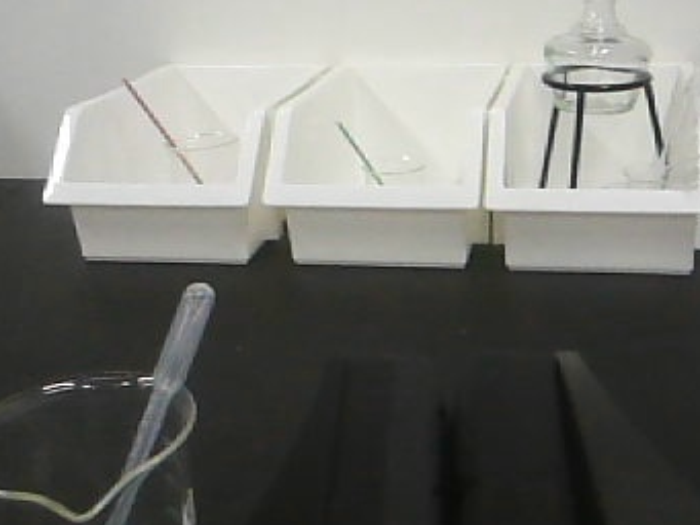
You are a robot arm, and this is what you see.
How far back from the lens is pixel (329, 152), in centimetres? 79.6 cm
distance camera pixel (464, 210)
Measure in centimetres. 67.8 cm
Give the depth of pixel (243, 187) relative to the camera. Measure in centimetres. 71.1 cm
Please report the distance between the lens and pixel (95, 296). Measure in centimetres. 71.5 cm
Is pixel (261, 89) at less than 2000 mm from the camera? yes
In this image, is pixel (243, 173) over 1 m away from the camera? no
